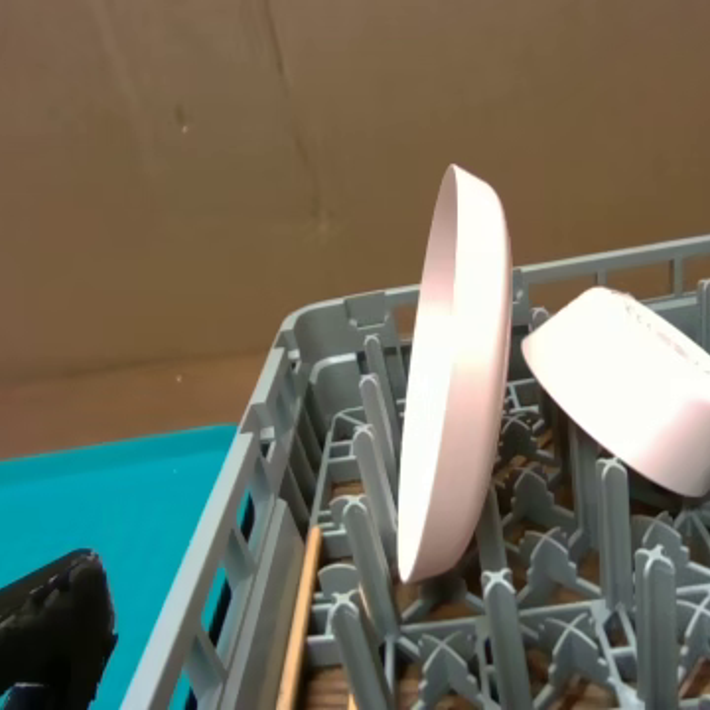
Q1. Does the white bowl at pixel (454, 393) lie closer than 20 cm to the tips of the claw?
A1. Yes

